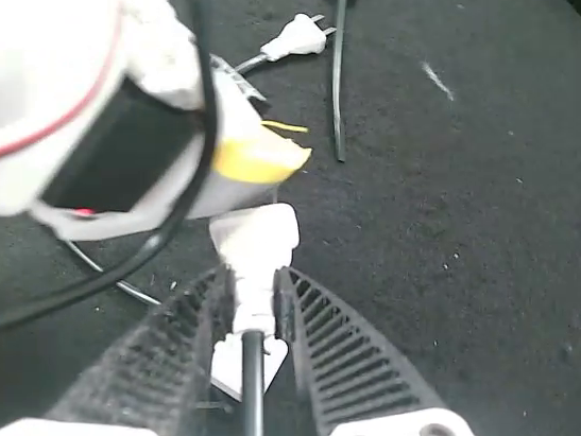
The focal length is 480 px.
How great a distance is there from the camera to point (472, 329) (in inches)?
10.29

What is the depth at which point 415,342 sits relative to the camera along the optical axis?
0.826ft

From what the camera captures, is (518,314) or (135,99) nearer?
(135,99)

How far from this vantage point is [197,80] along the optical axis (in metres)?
0.102

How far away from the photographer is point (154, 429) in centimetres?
7.8

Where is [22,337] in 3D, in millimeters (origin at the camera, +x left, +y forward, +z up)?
(118, 213, -53)

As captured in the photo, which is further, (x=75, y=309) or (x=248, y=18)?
(x=248, y=18)

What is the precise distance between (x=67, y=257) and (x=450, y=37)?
0.291 metres

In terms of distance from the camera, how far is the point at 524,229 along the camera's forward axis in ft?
0.967

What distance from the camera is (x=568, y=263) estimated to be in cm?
29.2

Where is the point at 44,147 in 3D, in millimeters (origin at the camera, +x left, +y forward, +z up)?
(47, 92, 13)

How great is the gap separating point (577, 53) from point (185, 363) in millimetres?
403

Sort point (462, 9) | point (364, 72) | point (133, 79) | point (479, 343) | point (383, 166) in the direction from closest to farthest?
1. point (133, 79)
2. point (479, 343)
3. point (383, 166)
4. point (364, 72)
5. point (462, 9)

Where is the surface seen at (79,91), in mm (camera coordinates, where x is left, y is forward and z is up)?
(39, 90, 24)

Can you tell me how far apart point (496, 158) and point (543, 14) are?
16.0 cm

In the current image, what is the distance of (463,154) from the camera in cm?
30.7

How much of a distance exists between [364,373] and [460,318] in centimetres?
19.1

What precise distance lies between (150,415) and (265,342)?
0.044 meters

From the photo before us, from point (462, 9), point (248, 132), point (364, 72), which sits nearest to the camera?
point (248, 132)

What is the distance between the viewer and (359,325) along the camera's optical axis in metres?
0.102

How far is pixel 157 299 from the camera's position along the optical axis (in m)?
0.232

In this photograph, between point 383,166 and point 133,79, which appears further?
point 383,166

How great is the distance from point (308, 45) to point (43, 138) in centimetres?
24.3
